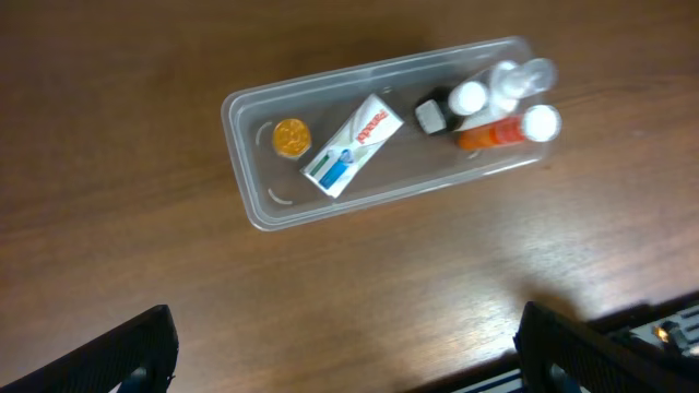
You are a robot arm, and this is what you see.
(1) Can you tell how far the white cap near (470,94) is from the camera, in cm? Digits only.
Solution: 34.6
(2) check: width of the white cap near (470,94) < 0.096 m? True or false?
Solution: True
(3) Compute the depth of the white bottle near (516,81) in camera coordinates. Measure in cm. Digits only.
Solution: 34.1
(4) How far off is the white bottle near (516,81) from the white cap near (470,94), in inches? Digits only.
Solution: 1.8
